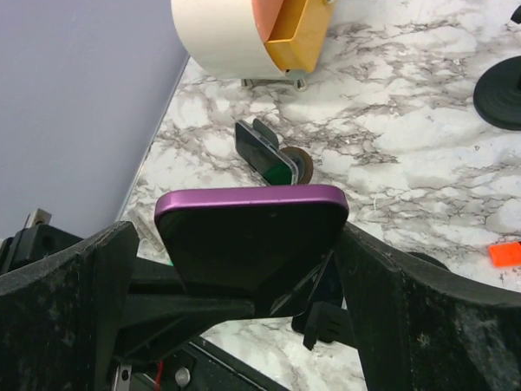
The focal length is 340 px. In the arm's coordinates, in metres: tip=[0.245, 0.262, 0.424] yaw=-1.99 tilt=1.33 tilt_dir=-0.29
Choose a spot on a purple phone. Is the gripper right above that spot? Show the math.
Purple phone: pixel (257, 244)
Spot straight below the gripper: (232, 230)
Error right in the image ≈ 0.014 m
Error up in the image ≈ -0.009 m
Image right, in the arm's axes = (cos(yaw), sin(yaw)) = (cos(-1.99), sin(-1.99)) = (-0.407, -0.913)
Image up, in the arm's axes = (-sin(yaw), cos(yaw)) = (0.913, -0.407)
Move = error right × image right + error up × image up = 0.014 × (-0.407, -0.913) + (-0.009) × (0.913, -0.407) = (-0.014, -0.009) m
Goal = tip + move = (0.245, 0.262) + (-0.014, -0.009) = (0.231, 0.253) m
Length of the move = √((-0.014)² + (-0.009)²) = 0.017 m
Lined up (within 0.02 m)? 0.017 < 0.02, so yes
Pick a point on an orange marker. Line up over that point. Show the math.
Orange marker: pixel (504, 254)
Spot straight below the gripper: (232, 230)
Error right in the image ≈ 0.154 m
Error up in the image ≈ 0.048 m, ignoring height (the point only appears below the landing spot because of the viewpoint)
Image right, in the arm's axes = (cos(yaw), sin(yaw)) = (cos(-1.99), sin(-1.99)) = (-0.407, -0.913)
Image up, in the arm's axes = (-sin(yaw), cos(yaw)) = (0.913, -0.407)
Move = error right × image right + error up × image up = 0.154 × (-0.407, -0.913) + 0.048 × (0.913, -0.407) = (-0.019, -0.160) m
Goal = tip + move = (0.245, 0.262) + (-0.019, -0.160) = (0.226, 0.102) m
Length of the move = √((-0.019)² + (-0.160)²) = 0.161 m
Lined up before moving (within 0.02 m)? 0.161 ≥ 0.02, so no
